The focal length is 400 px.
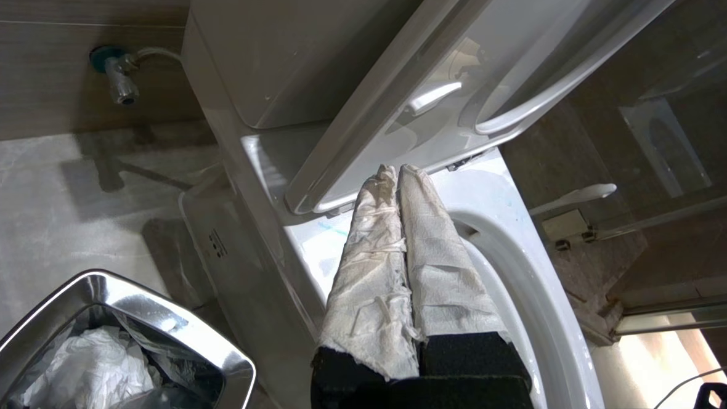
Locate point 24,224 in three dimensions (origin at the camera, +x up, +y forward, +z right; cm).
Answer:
(-3.1, 60.5, -52.5)

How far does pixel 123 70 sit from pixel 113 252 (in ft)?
0.973

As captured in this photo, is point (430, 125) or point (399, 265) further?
point (430, 125)

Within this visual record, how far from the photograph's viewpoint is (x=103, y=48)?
20.92 inches

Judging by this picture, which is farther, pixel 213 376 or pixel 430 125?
pixel 213 376

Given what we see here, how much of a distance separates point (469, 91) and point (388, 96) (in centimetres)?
8.2

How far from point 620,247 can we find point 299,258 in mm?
1574

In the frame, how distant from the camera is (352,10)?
0.259m

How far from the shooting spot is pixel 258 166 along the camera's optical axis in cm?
39.3

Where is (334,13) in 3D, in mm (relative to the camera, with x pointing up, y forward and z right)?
(128, 264, -20)

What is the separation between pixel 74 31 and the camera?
1.592ft

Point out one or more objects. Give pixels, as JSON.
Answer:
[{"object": "hinge", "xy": [461, 163]}]

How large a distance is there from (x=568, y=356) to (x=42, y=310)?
2.100 feet

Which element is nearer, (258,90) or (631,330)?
(258,90)

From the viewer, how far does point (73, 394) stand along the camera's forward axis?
43.2 cm

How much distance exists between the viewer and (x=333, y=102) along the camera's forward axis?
396 millimetres

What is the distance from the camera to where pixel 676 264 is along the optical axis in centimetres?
136.9

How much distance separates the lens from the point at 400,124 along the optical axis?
0.949 feet
